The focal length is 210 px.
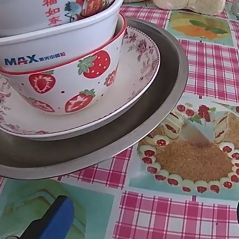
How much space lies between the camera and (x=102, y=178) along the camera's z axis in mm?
181

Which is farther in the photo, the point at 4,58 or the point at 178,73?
the point at 178,73

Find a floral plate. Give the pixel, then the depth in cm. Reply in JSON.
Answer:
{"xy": [25, 120], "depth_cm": 18.7}

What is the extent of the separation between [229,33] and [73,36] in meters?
0.312

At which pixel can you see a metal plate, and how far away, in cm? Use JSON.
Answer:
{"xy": [53, 154], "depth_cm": 16.9}

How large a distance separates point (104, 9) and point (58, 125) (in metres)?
0.107

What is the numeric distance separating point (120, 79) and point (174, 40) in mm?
70

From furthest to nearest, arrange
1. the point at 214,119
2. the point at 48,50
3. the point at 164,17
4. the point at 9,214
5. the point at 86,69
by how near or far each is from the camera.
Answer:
1. the point at 164,17
2. the point at 214,119
3. the point at 9,214
4. the point at 86,69
5. the point at 48,50

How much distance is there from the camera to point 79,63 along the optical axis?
0.432 ft

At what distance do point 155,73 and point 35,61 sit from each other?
9.6 cm

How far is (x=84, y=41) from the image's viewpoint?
0.392 ft

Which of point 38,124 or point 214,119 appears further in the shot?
point 214,119

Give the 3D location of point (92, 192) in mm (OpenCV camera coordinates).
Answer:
(-25, 63, 174)

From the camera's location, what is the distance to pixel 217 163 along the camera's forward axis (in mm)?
175

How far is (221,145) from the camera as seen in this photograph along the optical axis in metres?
0.187

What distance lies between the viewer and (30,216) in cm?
16.3

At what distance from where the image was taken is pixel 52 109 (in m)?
0.166

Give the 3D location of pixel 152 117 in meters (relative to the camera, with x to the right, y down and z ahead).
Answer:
(0.022, -0.001, 0.137)

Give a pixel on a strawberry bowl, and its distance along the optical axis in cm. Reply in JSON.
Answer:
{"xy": [66, 86], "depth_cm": 14.3}

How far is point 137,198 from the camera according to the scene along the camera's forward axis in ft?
0.545

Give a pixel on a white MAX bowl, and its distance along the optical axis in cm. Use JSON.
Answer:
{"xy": [53, 49], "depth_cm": 11.7}
